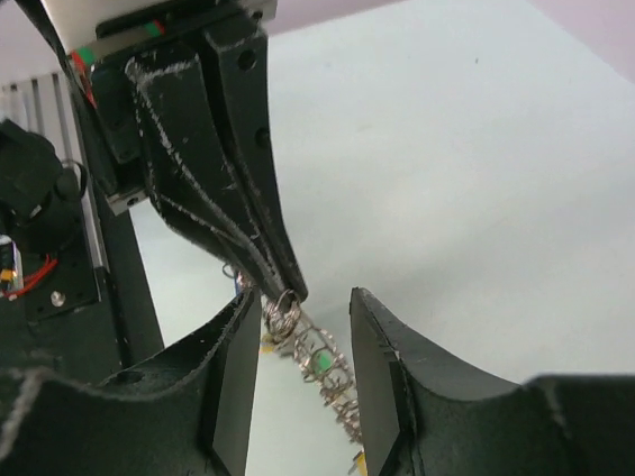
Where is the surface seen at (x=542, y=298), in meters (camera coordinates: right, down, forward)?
(0.234, 0.063, 0.459)

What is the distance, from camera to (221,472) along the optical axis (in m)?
0.08

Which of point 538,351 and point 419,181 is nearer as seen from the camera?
point 538,351

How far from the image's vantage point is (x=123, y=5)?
150 mm

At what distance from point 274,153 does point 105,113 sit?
0.41m

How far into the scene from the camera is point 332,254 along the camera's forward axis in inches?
19.18

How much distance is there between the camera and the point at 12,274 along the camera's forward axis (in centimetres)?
46.5

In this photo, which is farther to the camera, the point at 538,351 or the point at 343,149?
the point at 343,149

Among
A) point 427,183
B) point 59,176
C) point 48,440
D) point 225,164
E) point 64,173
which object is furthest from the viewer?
point 427,183

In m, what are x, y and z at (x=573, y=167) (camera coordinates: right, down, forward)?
(0.321, -0.088, 0.553)

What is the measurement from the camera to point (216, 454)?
76 millimetres

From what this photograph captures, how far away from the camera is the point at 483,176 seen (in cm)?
54.6

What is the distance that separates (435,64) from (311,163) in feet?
0.87

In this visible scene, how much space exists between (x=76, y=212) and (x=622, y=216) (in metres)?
0.62

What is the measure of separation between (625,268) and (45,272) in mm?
622

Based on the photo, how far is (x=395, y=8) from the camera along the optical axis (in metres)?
0.73

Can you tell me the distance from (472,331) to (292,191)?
0.841 feet

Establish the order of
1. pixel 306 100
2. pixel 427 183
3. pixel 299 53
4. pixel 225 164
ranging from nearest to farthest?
pixel 225 164, pixel 427 183, pixel 306 100, pixel 299 53

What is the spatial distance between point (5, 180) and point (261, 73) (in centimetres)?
32.2

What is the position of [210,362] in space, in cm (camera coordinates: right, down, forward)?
(-2.0, 2.4, 8.3)

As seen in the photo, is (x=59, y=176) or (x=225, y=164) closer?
(x=225, y=164)

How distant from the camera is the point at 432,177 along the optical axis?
0.55 m

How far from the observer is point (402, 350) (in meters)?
0.09
